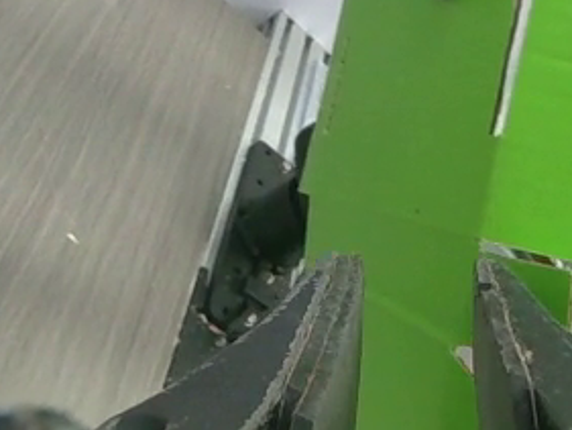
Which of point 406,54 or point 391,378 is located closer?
point 391,378

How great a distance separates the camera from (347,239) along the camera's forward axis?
0.243 m

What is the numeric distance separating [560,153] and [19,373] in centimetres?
41.0

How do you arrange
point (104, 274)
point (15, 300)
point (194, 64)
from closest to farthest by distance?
point (15, 300), point (104, 274), point (194, 64)

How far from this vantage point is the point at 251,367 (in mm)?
91

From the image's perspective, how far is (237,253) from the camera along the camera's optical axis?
2.158 feet

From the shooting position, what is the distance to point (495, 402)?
0.095 meters

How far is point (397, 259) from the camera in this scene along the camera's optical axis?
20.4 cm

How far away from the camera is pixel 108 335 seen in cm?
55.3

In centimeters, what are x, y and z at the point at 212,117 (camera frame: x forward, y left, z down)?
(73.0, 6.3, -8.8)

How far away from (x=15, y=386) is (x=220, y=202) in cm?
24.1

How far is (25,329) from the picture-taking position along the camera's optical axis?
514 mm

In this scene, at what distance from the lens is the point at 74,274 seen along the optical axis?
55.4 centimetres

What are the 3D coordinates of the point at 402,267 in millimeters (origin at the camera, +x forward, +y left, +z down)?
(200, -29, 13)

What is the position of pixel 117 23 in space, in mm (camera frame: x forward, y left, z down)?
(694, 139, -161)

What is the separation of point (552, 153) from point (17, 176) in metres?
0.458

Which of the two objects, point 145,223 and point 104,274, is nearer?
point 104,274

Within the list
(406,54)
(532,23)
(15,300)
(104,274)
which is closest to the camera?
(532,23)

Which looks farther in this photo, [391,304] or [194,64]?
[194,64]

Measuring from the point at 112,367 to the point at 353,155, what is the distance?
0.340 meters

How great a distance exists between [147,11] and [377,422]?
23.52 inches

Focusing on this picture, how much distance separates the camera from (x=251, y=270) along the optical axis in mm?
658

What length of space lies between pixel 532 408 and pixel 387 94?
0.166 meters
